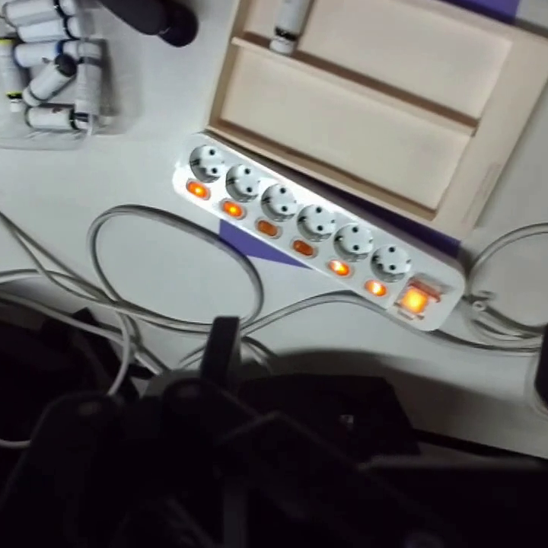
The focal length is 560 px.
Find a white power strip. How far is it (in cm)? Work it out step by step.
Pixel: (405, 276)
Endpoints: (181, 156), (455, 305)
Size in pixels = √((455 - 181)² + (305 - 156)²) = 312 px
Actual size ≈ 31.3 cm
Distance from the camera = focal length × actual size / size in pixels = 560 × 31.3 / 312 = 56.2 cm
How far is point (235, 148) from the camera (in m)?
0.561
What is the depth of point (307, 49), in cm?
53.5
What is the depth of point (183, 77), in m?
0.583
